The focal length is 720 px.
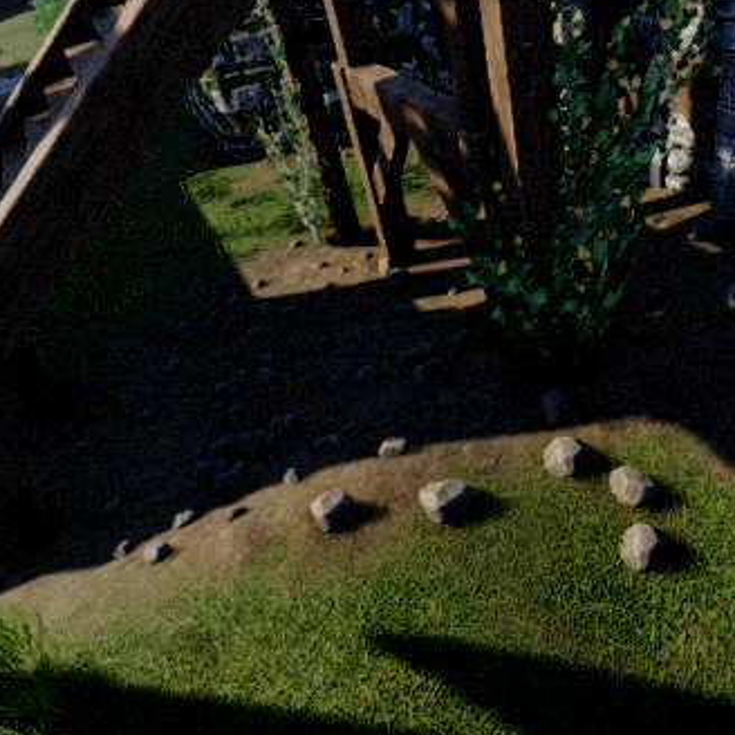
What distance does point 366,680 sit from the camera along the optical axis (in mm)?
3766

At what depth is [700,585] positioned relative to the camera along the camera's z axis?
162 inches

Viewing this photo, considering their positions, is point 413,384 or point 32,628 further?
point 413,384

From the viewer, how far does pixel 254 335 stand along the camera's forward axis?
9532 millimetres

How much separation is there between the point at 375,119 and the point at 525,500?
5.91m

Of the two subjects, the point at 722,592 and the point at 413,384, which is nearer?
the point at 722,592

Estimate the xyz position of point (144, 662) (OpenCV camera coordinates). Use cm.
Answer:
(-135, 181, 416)

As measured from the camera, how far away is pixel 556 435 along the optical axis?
5322 mm

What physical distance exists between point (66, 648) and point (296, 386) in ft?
13.1

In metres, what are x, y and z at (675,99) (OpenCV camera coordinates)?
(3.53, -2.93, 8.67)

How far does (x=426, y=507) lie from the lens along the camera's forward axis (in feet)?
15.5

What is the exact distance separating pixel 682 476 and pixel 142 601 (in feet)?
12.2

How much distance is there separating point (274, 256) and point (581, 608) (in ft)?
28.5

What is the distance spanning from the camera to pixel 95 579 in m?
5.08

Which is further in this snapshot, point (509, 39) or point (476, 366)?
point (476, 366)

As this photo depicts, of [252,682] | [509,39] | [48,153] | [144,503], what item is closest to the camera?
[252,682]

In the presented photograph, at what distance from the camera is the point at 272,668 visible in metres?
3.93

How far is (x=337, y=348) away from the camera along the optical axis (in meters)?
8.52

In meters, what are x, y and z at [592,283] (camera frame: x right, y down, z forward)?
(1.78, -0.60, 5.75)

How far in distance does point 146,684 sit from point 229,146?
13.4 m

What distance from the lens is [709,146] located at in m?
8.30

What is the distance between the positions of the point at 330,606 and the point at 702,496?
8.40 feet

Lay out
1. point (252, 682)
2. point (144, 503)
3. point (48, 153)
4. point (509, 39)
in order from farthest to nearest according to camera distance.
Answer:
point (144, 503), point (48, 153), point (509, 39), point (252, 682)
